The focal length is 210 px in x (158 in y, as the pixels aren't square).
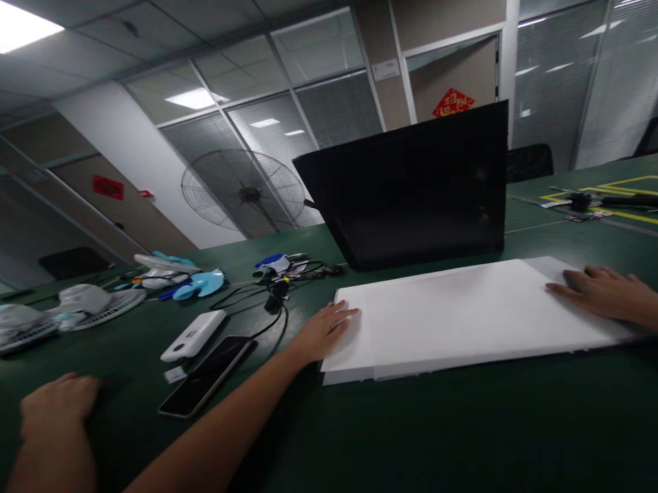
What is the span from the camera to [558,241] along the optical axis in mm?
467

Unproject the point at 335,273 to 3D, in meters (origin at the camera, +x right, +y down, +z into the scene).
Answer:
(0.024, 0.112, 0.673)

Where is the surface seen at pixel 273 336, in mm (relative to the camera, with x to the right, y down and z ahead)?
(-117, 261, 499)

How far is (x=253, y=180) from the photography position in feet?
5.753

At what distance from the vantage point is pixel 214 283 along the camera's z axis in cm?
87.3

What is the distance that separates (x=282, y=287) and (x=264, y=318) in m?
0.138

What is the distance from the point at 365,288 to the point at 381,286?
0.042m

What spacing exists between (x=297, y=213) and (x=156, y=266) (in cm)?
258.4

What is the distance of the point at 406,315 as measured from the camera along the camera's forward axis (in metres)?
0.388

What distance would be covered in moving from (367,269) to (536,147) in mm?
1869

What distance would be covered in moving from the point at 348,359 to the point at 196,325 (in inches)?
17.21

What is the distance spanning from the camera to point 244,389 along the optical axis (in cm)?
33.6

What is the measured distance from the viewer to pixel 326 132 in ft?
9.018

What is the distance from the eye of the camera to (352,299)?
50.9 centimetres

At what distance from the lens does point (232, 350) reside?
48.0 centimetres

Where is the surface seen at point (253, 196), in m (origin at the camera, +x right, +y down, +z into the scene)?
(-0.588, -0.535, 1.868)

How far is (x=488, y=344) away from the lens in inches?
10.96

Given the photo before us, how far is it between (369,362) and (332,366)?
0.063 m
